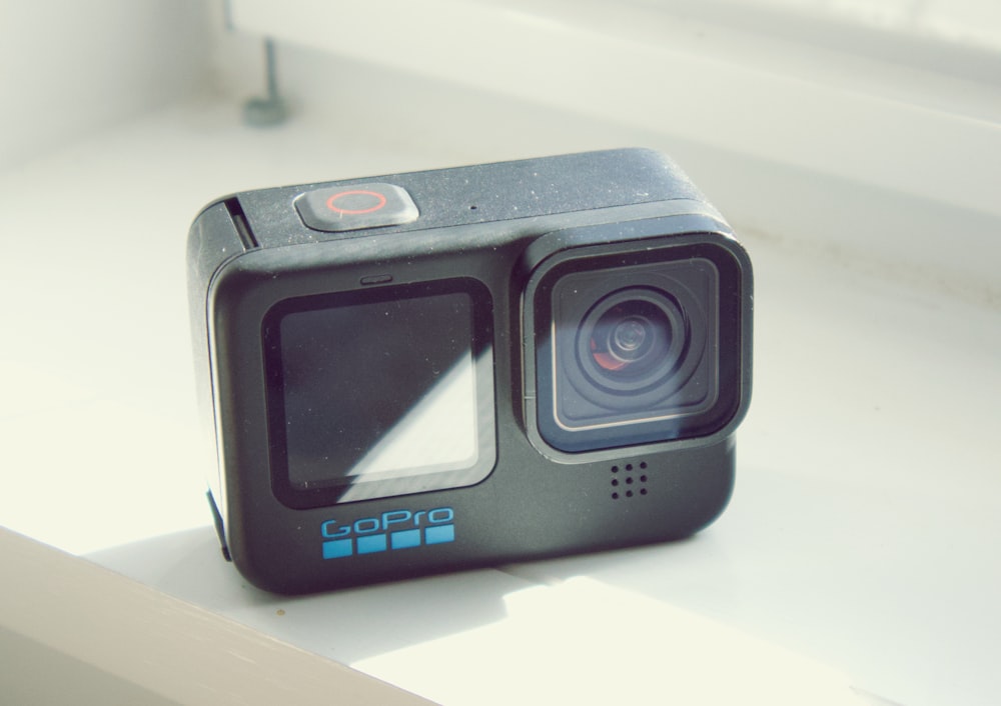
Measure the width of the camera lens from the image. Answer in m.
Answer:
0.017
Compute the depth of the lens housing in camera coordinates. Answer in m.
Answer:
0.280
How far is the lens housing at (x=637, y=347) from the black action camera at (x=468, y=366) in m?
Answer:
0.023
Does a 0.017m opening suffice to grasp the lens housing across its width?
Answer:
nope
